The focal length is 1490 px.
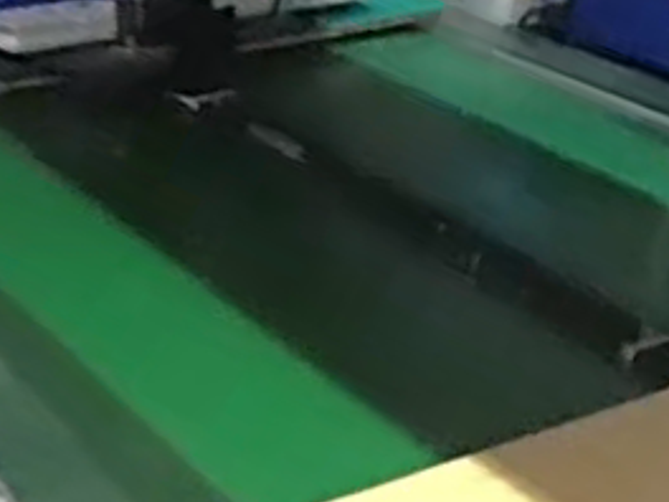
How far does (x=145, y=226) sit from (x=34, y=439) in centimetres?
68.6

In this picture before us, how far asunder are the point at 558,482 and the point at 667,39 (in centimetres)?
70.1

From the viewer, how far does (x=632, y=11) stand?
1.47 meters

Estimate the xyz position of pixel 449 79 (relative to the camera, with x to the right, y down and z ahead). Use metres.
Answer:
(0.135, -0.201, 1.755)

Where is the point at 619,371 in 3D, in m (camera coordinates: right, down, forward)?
(0.182, 0.077, 0.956)

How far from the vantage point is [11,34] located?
1.51 meters

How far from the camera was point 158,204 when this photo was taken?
59.33 inches

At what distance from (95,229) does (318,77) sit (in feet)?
1.14

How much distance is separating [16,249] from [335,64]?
45.0 cm

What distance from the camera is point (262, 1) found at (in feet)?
4.79

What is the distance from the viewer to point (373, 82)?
1719mm

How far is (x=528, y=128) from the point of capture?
1562 millimetres

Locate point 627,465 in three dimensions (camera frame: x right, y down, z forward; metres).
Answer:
(0.152, 0.111, 0.775)

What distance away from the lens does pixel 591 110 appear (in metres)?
1.46

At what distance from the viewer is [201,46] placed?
144.3 centimetres

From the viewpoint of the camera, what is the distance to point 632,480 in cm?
76.3
